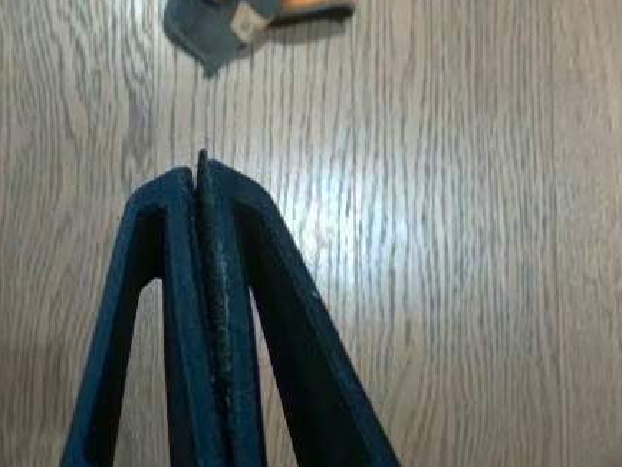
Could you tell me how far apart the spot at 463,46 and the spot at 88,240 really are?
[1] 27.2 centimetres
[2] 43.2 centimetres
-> 1
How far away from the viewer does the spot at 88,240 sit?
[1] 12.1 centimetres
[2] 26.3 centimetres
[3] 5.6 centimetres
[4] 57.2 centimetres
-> 4
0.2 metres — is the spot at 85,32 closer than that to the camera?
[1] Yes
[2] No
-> 2
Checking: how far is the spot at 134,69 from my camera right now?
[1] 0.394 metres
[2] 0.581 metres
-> 2
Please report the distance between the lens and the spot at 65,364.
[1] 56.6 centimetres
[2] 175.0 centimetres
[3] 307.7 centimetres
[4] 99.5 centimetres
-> 1
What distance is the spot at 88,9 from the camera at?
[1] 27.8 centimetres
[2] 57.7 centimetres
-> 2
